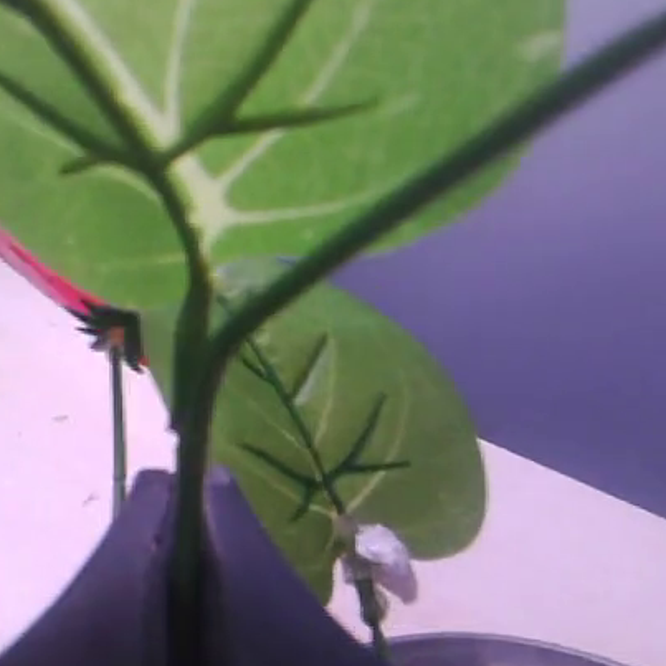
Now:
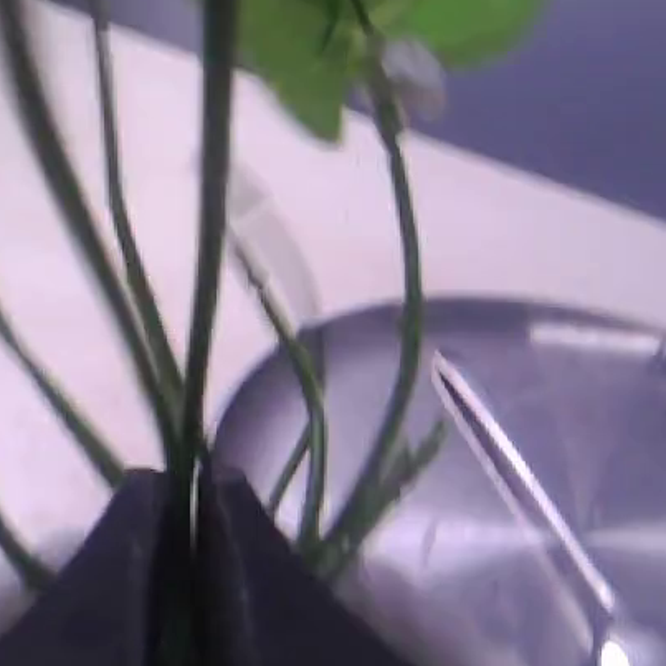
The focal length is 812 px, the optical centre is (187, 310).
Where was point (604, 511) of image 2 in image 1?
out of view
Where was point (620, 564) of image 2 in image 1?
out of view
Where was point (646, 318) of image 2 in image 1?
[636, 645]
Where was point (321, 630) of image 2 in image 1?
on the gripper
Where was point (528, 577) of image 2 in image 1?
out of view
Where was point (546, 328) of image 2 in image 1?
out of view
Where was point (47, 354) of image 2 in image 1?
out of view
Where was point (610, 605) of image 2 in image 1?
out of view
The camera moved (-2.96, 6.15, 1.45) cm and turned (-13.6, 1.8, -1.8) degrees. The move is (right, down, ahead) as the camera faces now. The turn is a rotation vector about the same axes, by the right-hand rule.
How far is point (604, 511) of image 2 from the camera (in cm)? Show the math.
In image 1: out of view, so can't triangulate
Estimated depth ~ 28.6 cm
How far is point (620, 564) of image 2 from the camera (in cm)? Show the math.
In image 1: out of view, so can't triangulate
Estimated depth ~ 26.8 cm
